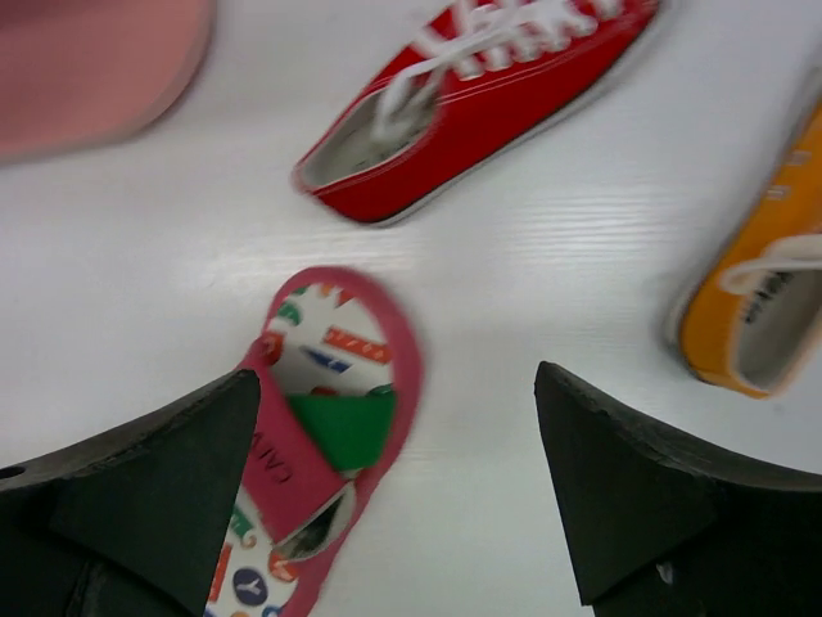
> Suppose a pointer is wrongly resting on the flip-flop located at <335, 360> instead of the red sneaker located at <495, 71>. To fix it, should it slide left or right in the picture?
right
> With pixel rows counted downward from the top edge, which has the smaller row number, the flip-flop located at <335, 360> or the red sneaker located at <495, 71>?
the red sneaker
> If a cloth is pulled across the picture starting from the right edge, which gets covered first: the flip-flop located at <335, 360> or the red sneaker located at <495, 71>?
the red sneaker
